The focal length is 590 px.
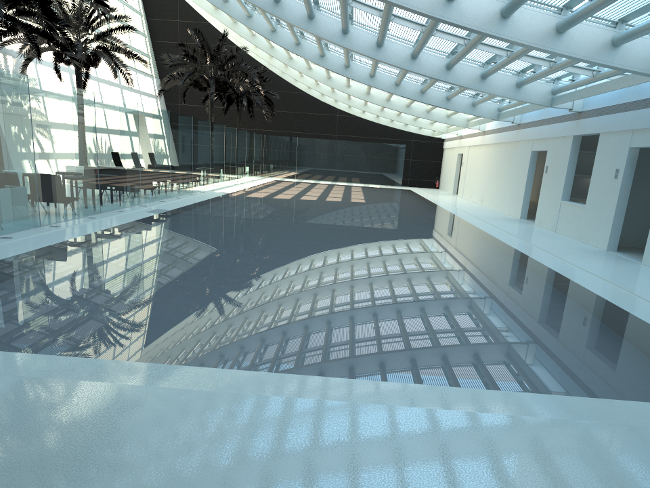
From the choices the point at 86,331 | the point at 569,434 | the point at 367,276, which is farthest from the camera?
the point at 367,276

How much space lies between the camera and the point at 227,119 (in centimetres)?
4175

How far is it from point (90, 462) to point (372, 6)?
12539 mm

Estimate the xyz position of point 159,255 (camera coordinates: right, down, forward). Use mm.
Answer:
(-2655, 196, 9599)

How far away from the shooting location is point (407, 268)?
10.0 metres

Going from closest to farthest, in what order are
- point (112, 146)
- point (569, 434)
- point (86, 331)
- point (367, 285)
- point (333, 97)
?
point (569, 434)
point (86, 331)
point (367, 285)
point (112, 146)
point (333, 97)

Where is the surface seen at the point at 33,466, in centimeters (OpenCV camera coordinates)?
(-154, 115, 294)

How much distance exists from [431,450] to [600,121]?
14.0 metres

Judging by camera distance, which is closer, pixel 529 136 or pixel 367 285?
pixel 367 285

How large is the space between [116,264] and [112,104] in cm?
764

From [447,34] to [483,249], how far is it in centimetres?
466

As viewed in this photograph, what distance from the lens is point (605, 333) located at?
662 centimetres

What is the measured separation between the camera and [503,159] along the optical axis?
2482cm

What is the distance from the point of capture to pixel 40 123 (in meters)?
11.6

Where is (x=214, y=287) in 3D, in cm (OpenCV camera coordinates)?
(-143, 55, 764)

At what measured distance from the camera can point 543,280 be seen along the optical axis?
976 cm

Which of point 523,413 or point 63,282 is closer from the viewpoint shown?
point 523,413

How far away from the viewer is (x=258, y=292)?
24.6 feet

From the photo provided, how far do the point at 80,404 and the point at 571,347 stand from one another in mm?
4709

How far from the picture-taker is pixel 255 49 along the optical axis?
34672 millimetres

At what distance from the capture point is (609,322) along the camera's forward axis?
7.18 meters

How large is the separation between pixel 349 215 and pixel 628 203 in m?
7.74

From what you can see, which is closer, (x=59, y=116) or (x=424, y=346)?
(x=424, y=346)
